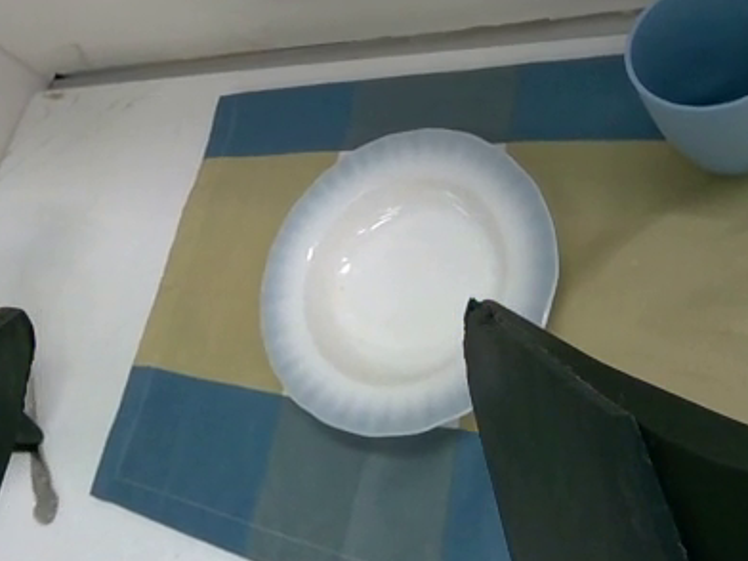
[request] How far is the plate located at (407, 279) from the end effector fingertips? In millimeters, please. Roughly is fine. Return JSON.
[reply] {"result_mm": 373}
